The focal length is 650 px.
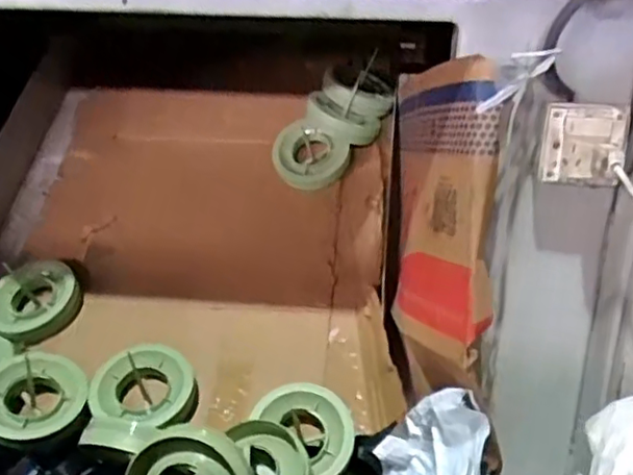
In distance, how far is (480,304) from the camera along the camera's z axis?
71.0 centimetres

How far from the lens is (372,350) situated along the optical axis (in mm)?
891

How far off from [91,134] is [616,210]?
2.856ft

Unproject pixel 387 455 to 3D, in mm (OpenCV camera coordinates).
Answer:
(93, 286, 850)

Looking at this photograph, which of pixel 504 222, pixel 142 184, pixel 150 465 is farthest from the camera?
pixel 142 184

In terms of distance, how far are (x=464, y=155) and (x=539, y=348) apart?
301mm

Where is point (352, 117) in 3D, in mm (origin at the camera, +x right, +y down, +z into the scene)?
(63, -209, 1135)

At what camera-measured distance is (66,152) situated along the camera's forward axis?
1.156m

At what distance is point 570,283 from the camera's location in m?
0.794

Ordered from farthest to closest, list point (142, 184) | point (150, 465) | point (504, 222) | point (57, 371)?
point (142, 184), point (57, 371), point (504, 222), point (150, 465)

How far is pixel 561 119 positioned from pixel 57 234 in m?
0.787

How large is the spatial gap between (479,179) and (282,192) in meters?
0.485

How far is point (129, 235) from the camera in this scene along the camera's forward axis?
109.0cm

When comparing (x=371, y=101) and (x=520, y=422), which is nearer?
(x=520, y=422)

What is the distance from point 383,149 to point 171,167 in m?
0.363

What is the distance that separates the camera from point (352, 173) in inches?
42.66

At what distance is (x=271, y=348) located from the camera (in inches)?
36.55

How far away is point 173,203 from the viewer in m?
1.106

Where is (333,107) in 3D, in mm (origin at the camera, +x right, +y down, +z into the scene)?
(30, -222, 1117)

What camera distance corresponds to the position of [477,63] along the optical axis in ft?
2.229

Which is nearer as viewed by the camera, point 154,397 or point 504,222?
point 504,222

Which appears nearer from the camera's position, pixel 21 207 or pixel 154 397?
pixel 154 397

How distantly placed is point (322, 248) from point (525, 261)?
36.5 centimetres
